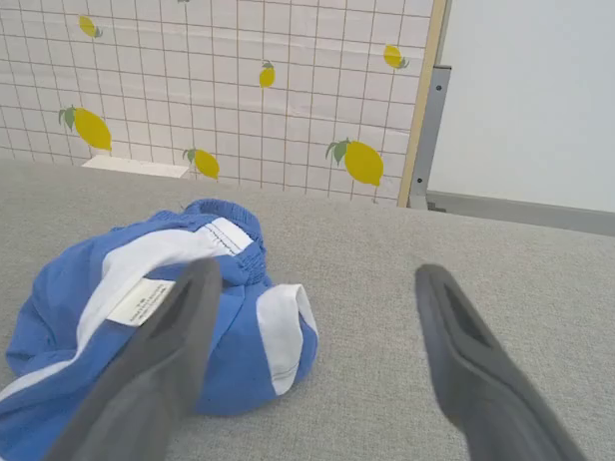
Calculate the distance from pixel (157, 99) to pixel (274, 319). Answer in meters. ~0.873 meters
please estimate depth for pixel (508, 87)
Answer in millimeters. ~1066 millimeters
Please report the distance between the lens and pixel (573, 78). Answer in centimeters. ~103.7 centimeters
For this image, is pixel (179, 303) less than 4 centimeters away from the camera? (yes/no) No
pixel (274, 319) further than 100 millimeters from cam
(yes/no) Yes
